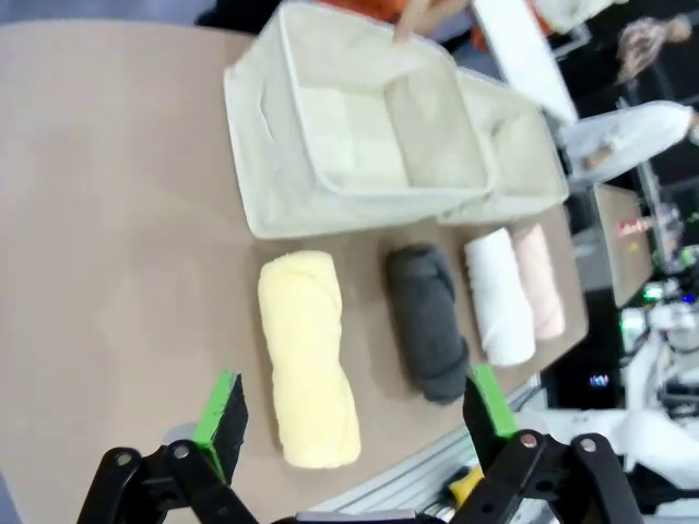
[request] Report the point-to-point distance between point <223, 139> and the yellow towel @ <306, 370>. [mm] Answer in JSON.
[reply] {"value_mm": 267}
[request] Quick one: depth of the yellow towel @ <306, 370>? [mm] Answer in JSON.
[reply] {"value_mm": 356}
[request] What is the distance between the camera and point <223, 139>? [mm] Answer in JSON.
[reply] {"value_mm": 414}
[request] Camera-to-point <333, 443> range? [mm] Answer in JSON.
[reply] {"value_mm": 352}
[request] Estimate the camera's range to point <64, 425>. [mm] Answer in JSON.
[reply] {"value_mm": 267}
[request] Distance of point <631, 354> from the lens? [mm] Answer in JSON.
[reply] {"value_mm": 1585}
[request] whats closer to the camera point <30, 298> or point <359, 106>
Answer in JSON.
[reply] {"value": "point <30, 298>"}
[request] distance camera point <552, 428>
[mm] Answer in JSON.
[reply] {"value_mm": 821}
